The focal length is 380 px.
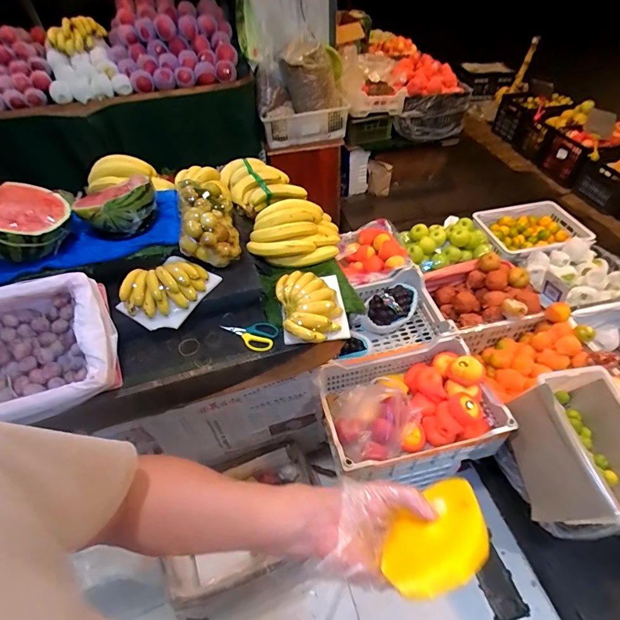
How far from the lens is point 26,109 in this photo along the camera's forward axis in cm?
200.5

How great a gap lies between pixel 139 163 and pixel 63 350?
0.61m

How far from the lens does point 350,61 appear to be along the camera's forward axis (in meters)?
2.25

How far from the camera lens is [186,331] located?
2.918 feet

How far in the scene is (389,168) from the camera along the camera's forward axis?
2.56 m

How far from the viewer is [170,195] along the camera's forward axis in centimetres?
105.6

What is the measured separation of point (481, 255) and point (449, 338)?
678 millimetres

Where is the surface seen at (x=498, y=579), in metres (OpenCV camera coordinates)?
(0.610, 0.870, 1.233)

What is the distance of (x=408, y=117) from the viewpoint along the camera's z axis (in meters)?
2.41

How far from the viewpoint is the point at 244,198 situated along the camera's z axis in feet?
3.85

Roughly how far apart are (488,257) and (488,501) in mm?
1005

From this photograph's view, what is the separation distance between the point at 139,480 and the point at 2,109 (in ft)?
8.26

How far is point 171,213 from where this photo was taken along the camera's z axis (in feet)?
3.11

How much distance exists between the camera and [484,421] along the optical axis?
3.701ft

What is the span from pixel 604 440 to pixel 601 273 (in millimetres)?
929

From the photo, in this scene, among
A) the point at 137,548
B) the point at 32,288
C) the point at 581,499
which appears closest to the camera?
the point at 137,548

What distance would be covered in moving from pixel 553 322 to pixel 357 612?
4.140 feet

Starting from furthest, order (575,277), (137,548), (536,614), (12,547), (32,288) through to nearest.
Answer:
1. (575,277)
2. (536,614)
3. (32,288)
4. (137,548)
5. (12,547)

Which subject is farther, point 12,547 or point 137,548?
point 137,548

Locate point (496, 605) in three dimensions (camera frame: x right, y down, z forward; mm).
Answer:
(586, 926, 1196)

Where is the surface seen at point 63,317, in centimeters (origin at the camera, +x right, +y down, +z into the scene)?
(-51.1, 1.5, 79.1)

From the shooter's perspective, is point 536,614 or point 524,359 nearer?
point 536,614

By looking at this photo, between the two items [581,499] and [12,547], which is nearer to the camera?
[12,547]
